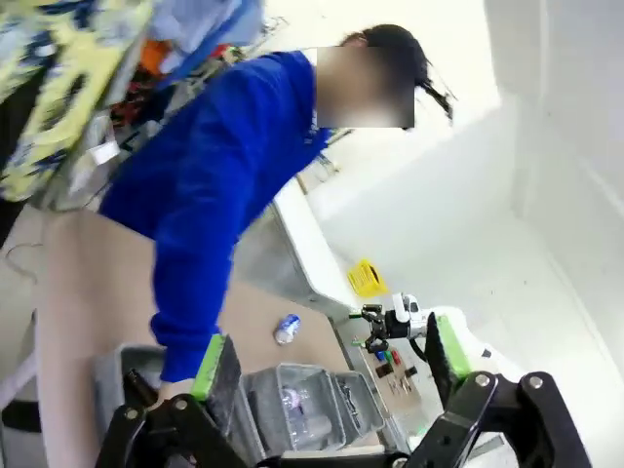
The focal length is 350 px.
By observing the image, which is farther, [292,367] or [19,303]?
[19,303]

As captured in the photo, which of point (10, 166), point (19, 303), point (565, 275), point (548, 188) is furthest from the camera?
point (565, 275)

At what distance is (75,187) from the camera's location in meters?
0.514

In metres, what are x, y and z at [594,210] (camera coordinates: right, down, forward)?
(2.213, -0.234, 2.159)

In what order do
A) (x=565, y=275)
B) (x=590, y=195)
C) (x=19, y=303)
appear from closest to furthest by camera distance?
1. (x=19, y=303)
2. (x=590, y=195)
3. (x=565, y=275)

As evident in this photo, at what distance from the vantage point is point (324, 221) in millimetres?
2571

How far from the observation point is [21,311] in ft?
3.536

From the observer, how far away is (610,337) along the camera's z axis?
97.14 inches

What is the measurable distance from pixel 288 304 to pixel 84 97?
0.955 metres

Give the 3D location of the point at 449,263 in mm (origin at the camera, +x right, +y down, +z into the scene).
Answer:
(1403, 246, 3452)

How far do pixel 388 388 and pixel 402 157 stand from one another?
1.616 m

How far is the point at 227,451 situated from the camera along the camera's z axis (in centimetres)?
8.3

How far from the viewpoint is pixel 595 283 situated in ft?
8.186

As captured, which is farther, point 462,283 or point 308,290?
point 462,283

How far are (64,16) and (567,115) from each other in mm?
2739

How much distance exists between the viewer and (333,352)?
133.4cm

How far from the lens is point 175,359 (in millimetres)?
454

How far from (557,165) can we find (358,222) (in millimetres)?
1716

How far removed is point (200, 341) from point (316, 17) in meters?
2.615

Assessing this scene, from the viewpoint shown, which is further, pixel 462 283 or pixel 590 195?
pixel 462 283

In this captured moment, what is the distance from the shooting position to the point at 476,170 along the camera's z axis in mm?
2661

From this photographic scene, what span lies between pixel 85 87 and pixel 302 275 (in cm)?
131.8

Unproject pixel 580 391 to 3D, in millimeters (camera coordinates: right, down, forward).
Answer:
(2541, 1442, 2450)
